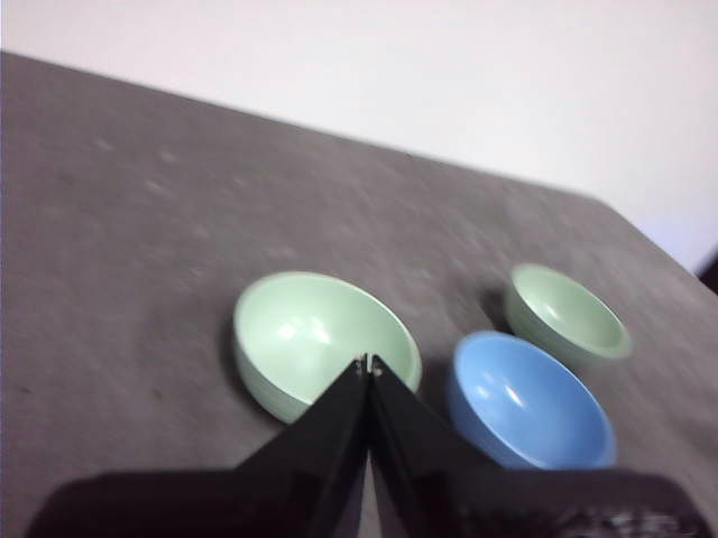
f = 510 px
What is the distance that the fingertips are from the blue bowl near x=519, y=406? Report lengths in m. 0.373m away.
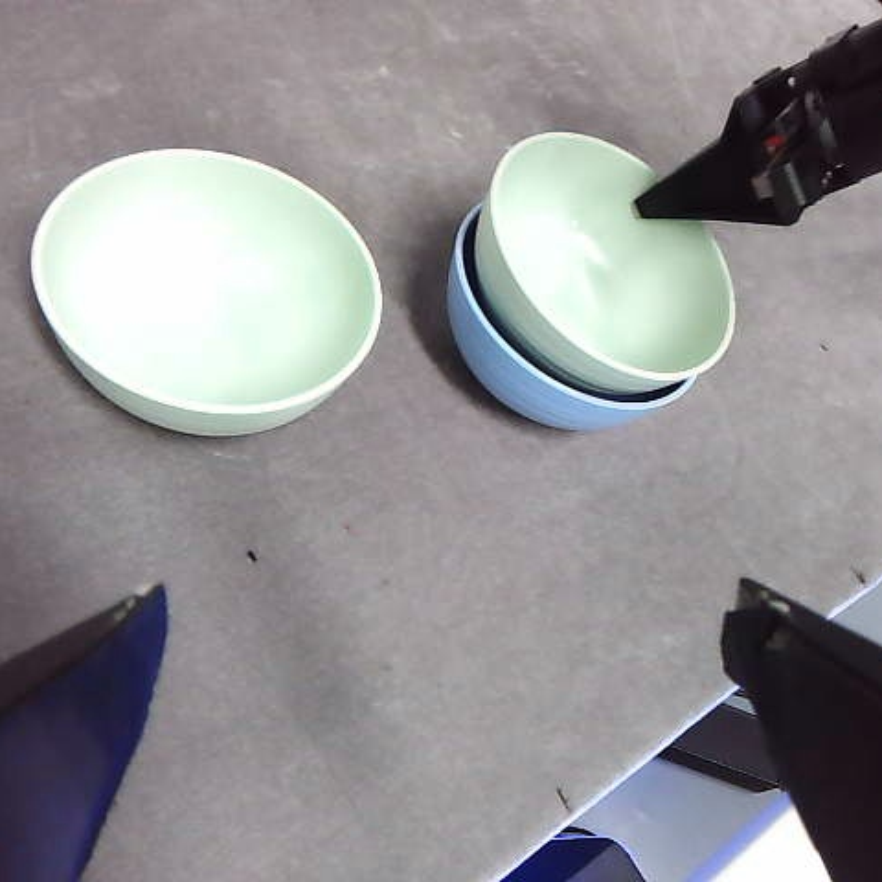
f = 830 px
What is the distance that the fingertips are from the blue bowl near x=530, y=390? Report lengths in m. 0.261m away.
